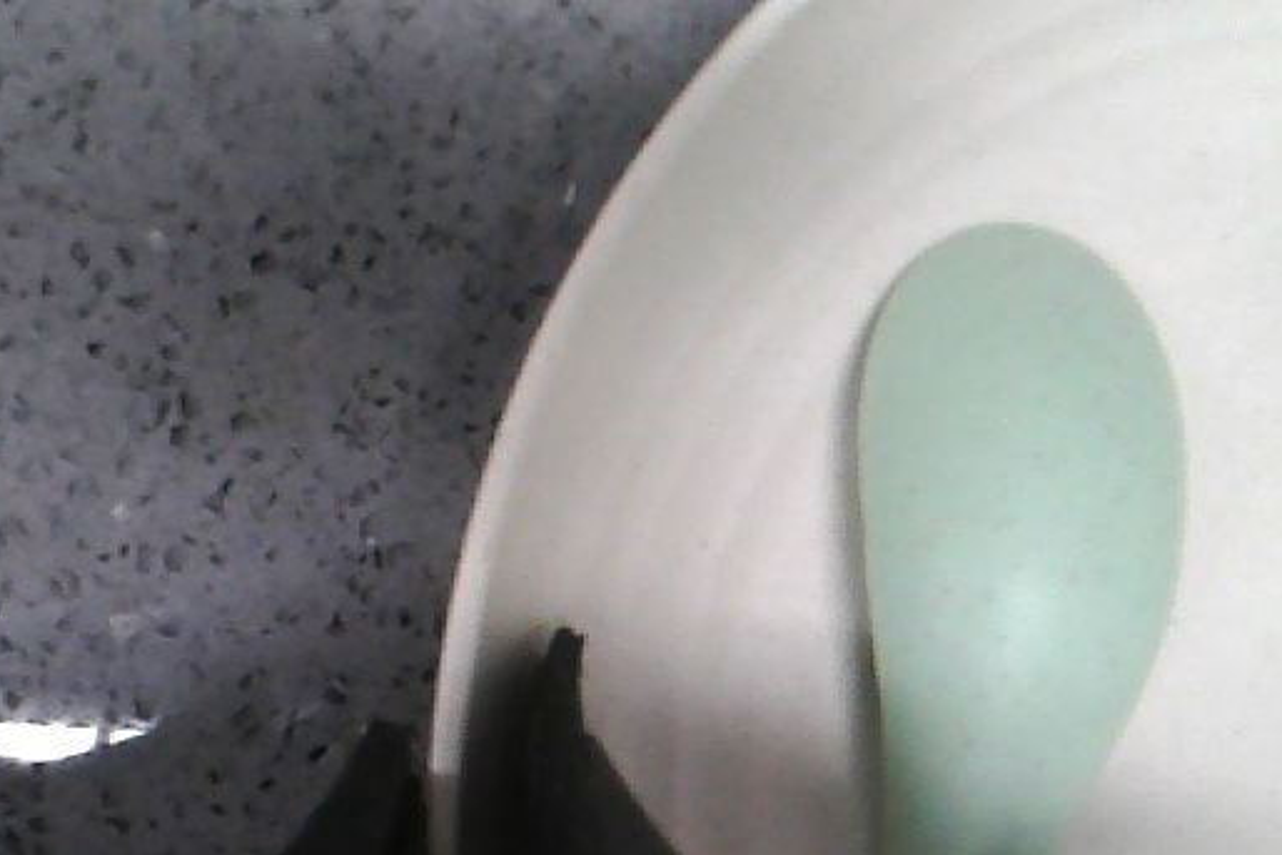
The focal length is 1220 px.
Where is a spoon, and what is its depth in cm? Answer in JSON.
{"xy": [1018, 397], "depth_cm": 14.5}
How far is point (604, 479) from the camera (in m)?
0.136
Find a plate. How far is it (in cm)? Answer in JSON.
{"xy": [664, 499], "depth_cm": 14.1}
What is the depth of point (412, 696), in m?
0.138
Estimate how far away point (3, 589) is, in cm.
13.5
